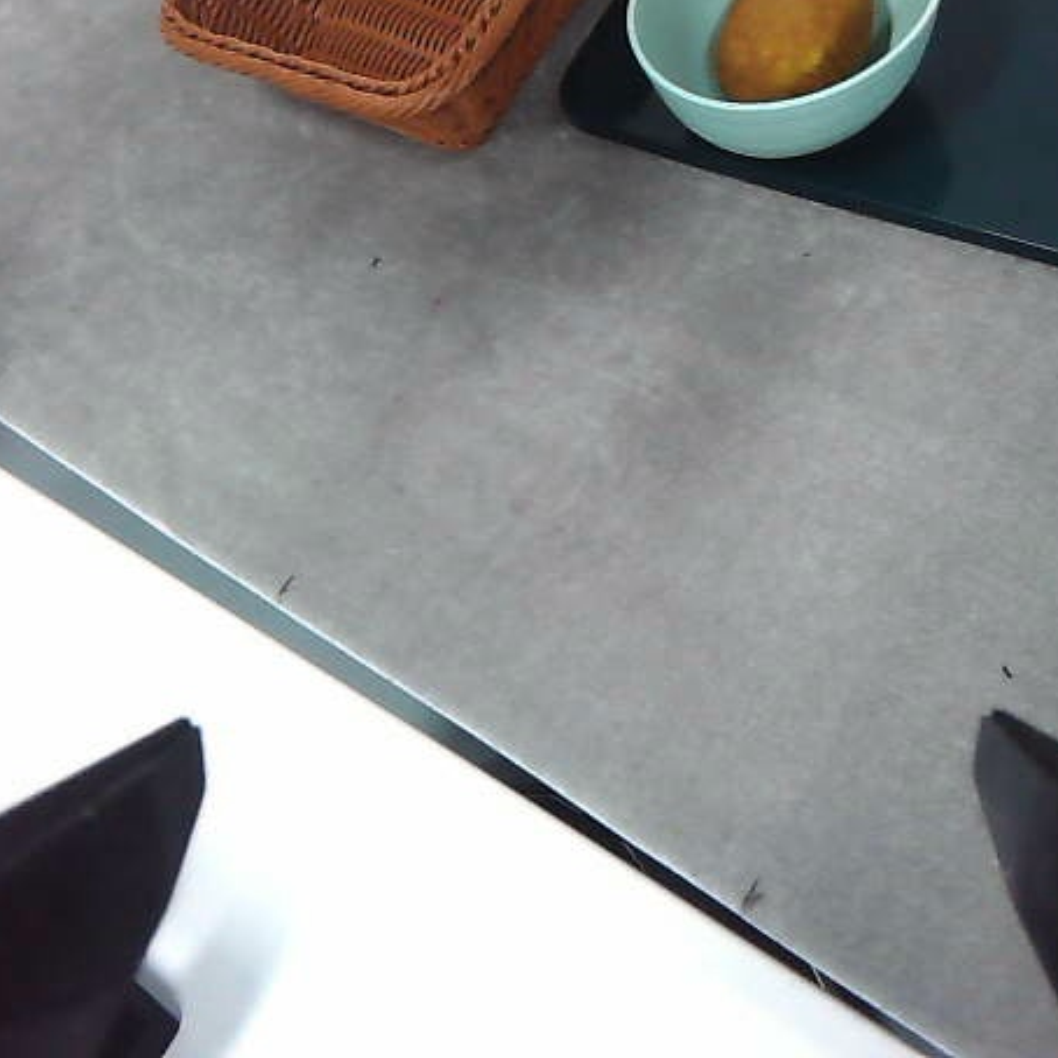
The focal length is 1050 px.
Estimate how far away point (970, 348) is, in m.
0.382
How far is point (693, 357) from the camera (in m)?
0.414
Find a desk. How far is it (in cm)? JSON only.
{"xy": [595, 476], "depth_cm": 40.5}
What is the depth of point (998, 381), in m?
0.374
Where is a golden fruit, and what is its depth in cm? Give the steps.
Location: (793, 26)
Edge pixels: (723, 25), (875, 25)
Size in the image = 875 − 723 = 152 px
Real size ≈ 5.9 cm
Depth = focal length × real size ÷ size in the image = 1050 × 5.9 ÷ 152 = 40.8 cm
